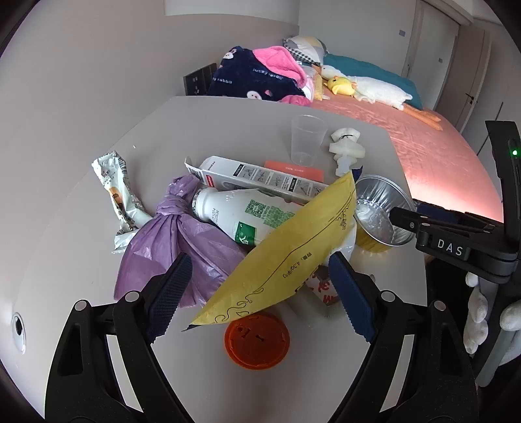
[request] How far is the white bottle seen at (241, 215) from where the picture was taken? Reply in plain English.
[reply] The camera is separated from the white bottle seen at (241, 215) by 15.2 centimetres.
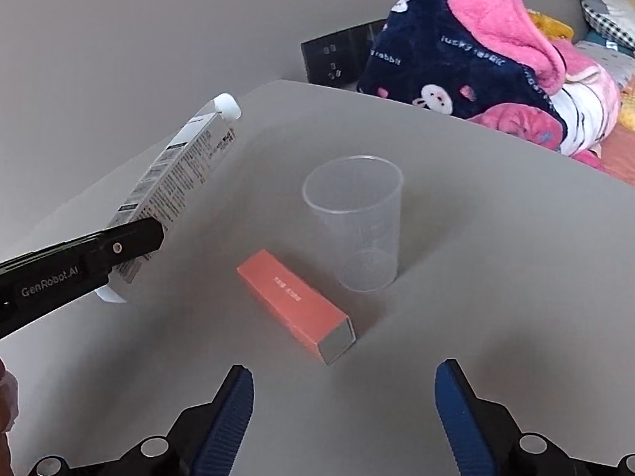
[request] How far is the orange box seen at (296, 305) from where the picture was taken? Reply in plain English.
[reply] The camera is separated from the orange box seen at (296, 305) by 16.5 centimetres.
